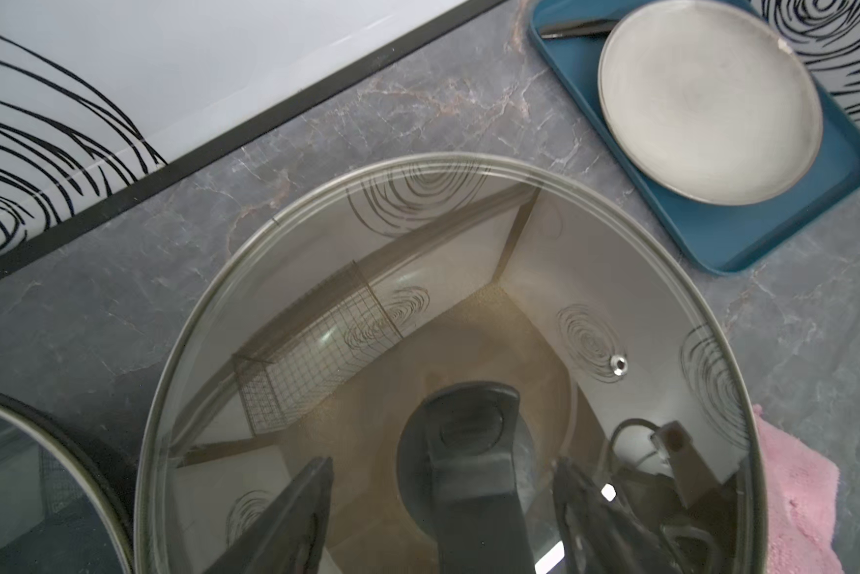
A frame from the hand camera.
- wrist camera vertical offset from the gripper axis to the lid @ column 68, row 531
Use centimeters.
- A correction of 15.4 cm down.
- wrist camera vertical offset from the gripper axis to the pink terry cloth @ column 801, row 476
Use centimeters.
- A correction of 15.4 cm down.
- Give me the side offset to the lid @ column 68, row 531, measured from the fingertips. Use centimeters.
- For the lid @ column 68, row 531: 25.5 cm left.
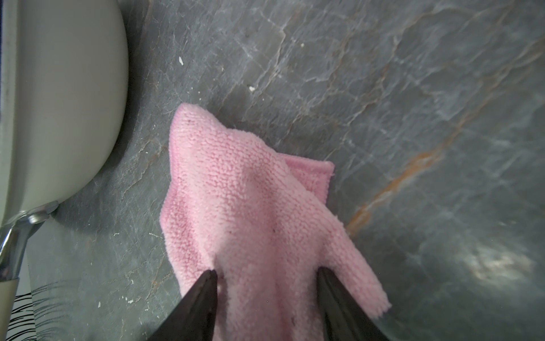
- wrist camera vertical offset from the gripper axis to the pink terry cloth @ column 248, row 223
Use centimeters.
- A correction of 2.6 cm up.
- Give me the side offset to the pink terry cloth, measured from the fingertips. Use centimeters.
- For the pink terry cloth: 1.0 cm left.
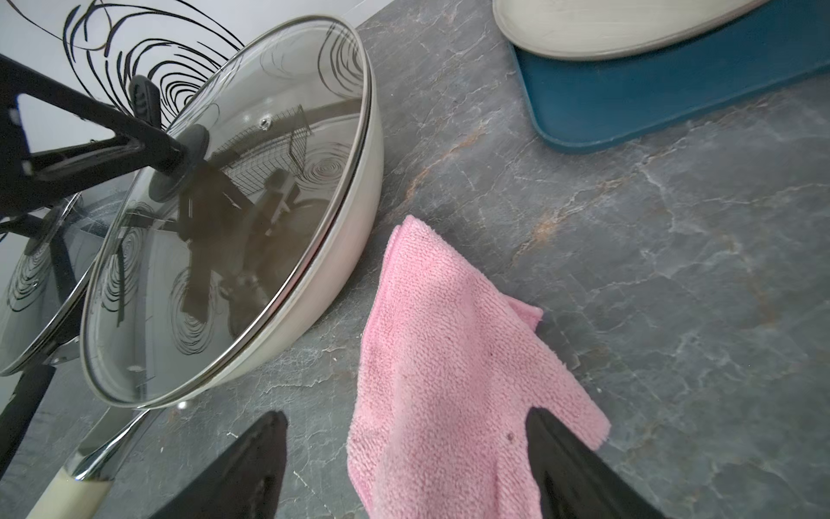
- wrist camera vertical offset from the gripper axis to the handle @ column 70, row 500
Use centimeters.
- A correction of 10.3 cm down.
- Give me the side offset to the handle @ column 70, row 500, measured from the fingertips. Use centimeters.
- For the handle @ column 70, row 500: 19.4 cm left.
